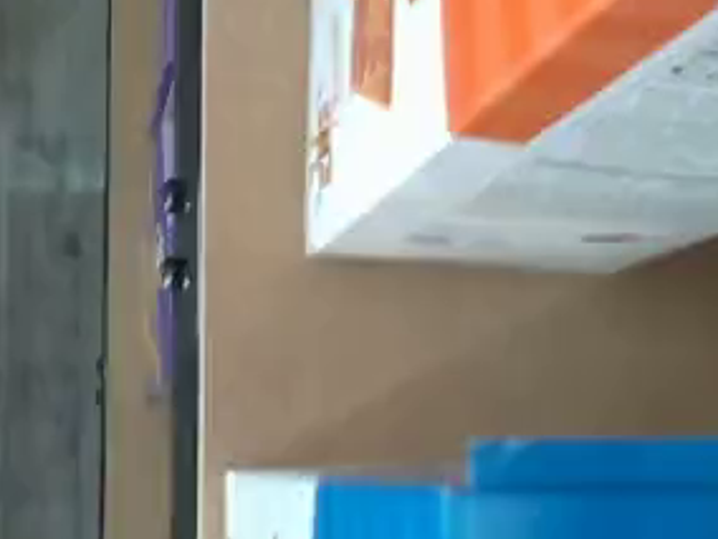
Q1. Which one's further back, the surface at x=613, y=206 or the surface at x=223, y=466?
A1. The surface at x=223, y=466

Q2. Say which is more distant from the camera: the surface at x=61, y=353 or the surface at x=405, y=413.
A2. The surface at x=61, y=353

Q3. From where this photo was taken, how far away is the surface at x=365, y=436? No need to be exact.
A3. ~34 centimeters

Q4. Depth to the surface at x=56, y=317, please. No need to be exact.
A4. ~104 centimeters

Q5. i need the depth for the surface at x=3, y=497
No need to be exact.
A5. ~101 centimeters

